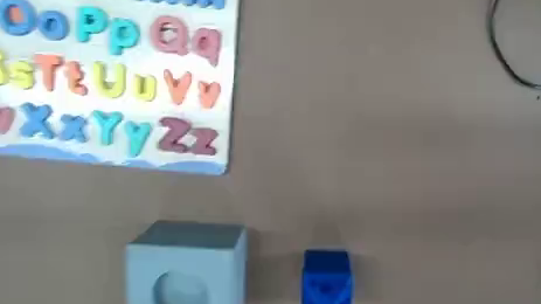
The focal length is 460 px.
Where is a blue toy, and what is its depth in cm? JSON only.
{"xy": [327, 285], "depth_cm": 40.3}
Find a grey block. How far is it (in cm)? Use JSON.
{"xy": [186, 283], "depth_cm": 40.0}
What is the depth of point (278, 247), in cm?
46.9
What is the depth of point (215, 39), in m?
0.417
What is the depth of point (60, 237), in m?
0.456
